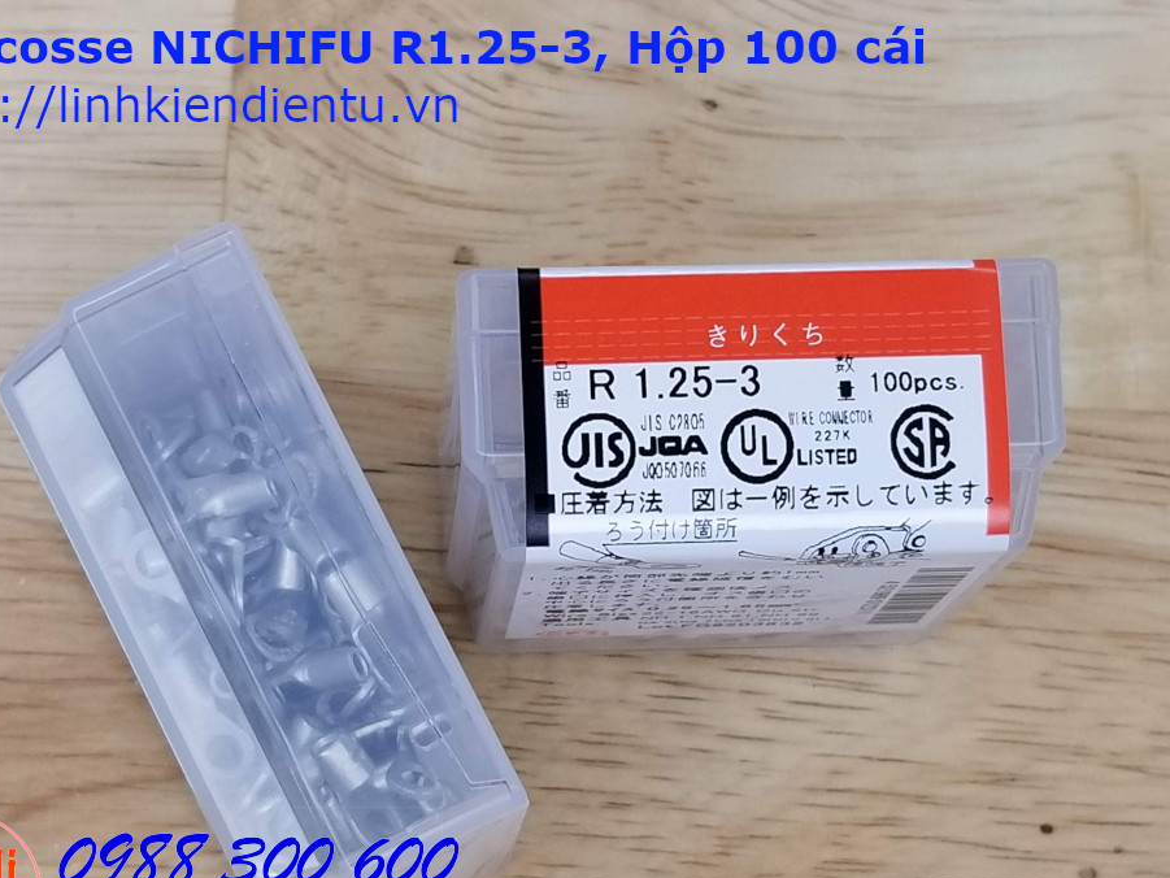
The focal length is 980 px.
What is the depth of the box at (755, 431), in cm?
10.6
